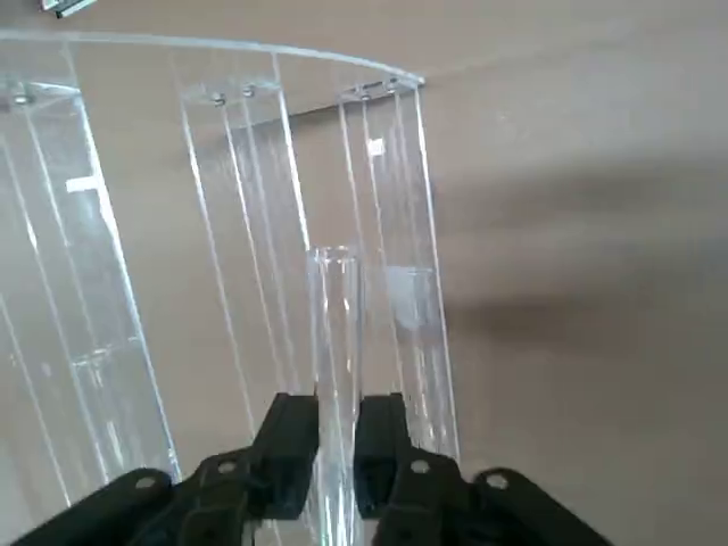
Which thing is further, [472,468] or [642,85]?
[472,468]

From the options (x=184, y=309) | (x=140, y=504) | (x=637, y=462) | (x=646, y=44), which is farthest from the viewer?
(x=184, y=309)

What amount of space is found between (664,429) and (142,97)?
48.1 centimetres

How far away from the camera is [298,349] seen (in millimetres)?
386

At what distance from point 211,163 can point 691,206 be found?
346 millimetres

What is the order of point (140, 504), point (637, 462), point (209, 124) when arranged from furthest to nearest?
1. point (209, 124)
2. point (637, 462)
3. point (140, 504)

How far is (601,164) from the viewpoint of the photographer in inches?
10.11

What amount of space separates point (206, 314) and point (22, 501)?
0.607 meters

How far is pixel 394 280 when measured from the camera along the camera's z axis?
33.1cm

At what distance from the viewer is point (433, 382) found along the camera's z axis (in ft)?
1.112

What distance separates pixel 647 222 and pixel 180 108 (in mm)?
364

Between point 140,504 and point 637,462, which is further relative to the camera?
point 637,462

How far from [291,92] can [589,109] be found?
204mm

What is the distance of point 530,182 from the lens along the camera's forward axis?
27.5 centimetres

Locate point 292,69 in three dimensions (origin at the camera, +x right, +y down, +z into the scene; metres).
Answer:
(-0.055, -0.153, 0.322)

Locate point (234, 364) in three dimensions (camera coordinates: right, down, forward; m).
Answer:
(-0.128, 0.084, 0.424)

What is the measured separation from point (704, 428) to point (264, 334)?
0.330 metres

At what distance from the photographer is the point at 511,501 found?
0.291 feet

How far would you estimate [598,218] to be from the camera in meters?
0.264

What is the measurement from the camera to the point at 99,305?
19.37 inches

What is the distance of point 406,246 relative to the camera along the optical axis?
32.0cm

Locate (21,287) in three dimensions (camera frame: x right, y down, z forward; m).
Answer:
(-0.440, 0.012, 0.554)

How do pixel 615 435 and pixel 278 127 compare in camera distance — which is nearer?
pixel 615 435
